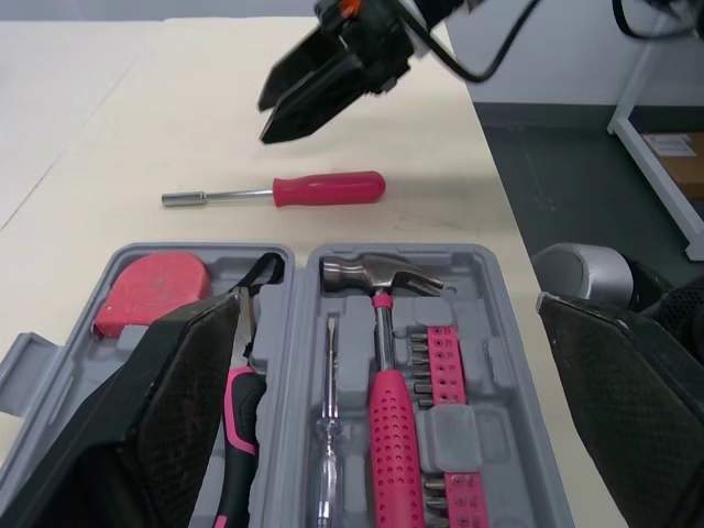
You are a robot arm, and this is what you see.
**Question:** I want to know how far the hammer @ 391,418 is from the camera. No need to be exact.
**Answer:** 20 centimetres.

**Question:** I want to know how far the spot at pixel 251,394 is from the camera. No need to be exact.
**Answer:** 21 centimetres.

**Question:** I want to know how far the spot at pixel 327,30 is from the camera. No need to be exact.
**Answer:** 24 centimetres.

**Question:** I want to know how far the spot at pixel 359,435 is from the camera. No need to be exact.
**Answer:** 21 centimetres.

